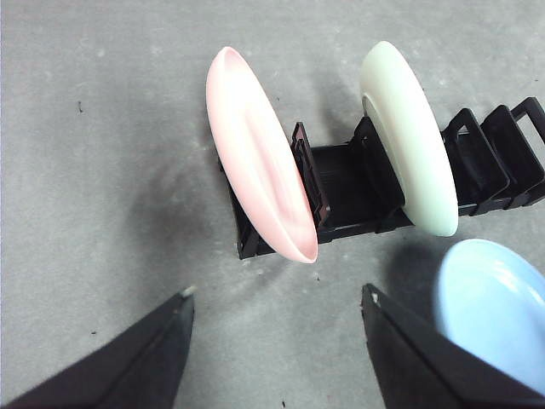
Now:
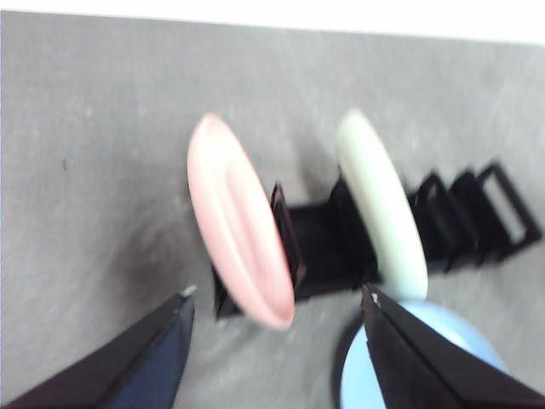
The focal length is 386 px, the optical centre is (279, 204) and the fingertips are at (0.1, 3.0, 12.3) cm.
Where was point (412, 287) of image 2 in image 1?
[441, 226]
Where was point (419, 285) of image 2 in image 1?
[448, 223]
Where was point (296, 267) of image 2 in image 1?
[319, 207]
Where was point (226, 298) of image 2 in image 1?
[250, 237]
